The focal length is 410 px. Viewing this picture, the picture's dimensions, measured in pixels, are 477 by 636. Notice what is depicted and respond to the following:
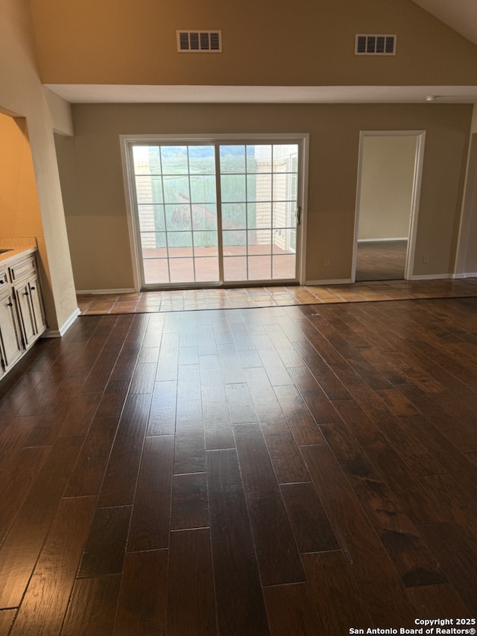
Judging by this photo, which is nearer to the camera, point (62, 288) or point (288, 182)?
point (62, 288)

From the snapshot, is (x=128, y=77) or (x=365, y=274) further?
(x=365, y=274)

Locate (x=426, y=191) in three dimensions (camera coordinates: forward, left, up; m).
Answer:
(6.05, -2.80, 1.88)

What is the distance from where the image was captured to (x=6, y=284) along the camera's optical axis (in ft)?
10.7

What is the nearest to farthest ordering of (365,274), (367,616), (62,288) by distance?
1. (367,616)
2. (62,288)
3. (365,274)

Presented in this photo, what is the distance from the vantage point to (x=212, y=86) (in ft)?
14.2

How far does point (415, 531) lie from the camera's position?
178 cm

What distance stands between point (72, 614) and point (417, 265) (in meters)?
6.26

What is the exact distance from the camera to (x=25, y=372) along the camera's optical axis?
3461 mm

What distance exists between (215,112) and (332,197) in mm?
2011

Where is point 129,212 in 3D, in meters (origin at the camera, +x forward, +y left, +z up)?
(5.64, 1.52, 1.47)

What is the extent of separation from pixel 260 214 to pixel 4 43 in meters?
3.51

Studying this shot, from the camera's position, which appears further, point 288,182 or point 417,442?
point 288,182

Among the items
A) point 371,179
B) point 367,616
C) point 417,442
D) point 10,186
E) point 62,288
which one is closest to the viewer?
point 367,616

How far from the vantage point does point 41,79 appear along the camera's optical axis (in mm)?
4020

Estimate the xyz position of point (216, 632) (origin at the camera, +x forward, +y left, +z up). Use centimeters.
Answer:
(139, 8, -108)

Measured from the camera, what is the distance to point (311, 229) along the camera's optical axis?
19.6ft

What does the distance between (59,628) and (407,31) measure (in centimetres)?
562

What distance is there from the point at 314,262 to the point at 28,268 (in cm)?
392

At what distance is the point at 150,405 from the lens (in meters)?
2.87

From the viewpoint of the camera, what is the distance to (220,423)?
2633 mm

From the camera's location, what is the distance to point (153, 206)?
577cm

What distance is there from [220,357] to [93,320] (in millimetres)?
1914
